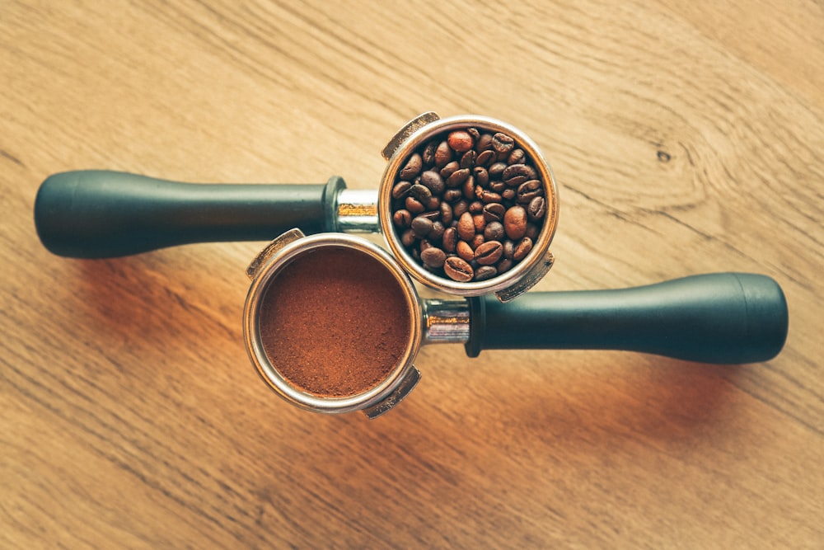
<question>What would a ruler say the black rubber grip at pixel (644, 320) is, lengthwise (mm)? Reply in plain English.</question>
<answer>I make the black rubber grip at pixel (644, 320) about 124 mm.</answer>
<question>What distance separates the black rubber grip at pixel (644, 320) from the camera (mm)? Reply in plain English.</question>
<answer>325 mm.</answer>
